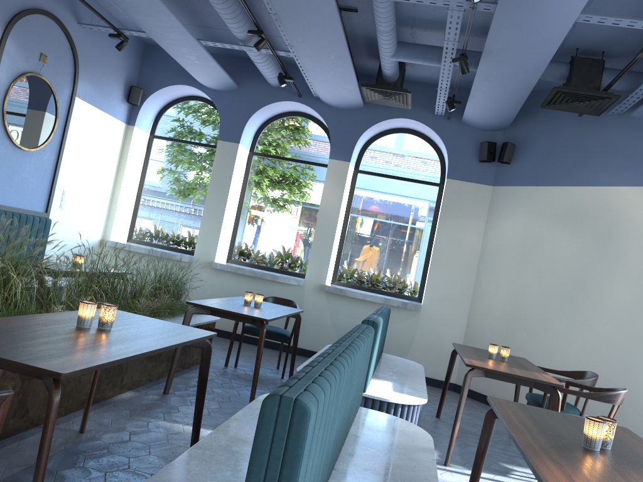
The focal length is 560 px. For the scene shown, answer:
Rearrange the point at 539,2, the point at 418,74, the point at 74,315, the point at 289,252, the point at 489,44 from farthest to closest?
the point at 289,252, the point at 418,74, the point at 489,44, the point at 539,2, the point at 74,315

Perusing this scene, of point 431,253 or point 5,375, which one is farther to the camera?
point 431,253

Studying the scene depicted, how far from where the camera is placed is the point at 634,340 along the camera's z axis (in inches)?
215

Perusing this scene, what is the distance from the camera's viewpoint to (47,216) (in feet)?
22.0

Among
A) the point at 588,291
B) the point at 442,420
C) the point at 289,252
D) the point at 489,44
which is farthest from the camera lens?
the point at 289,252

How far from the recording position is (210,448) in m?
2.24

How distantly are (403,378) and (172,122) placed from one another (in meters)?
5.68

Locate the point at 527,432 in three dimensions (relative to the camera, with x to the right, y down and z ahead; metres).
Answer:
(0.85, 0.79, 2.29)

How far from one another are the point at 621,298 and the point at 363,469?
4.37 m

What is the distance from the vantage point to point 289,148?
8.19 m

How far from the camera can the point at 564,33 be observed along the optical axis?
174 inches

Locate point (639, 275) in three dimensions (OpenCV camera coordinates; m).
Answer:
(3.17, 0.34, 5.54)

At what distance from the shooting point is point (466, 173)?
726 cm

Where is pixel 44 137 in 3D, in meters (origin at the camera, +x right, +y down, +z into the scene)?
(-3.19, -1.19, 6.43)

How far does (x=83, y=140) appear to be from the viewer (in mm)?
7159

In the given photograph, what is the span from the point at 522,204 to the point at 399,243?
1784 mm

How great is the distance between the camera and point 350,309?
7379 millimetres

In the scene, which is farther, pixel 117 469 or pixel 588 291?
pixel 588 291

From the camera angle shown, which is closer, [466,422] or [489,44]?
[489,44]

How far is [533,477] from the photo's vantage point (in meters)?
4.20

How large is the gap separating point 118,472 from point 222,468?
112cm

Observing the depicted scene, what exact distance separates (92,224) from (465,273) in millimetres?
5094

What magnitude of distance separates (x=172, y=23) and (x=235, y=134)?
2.16 m
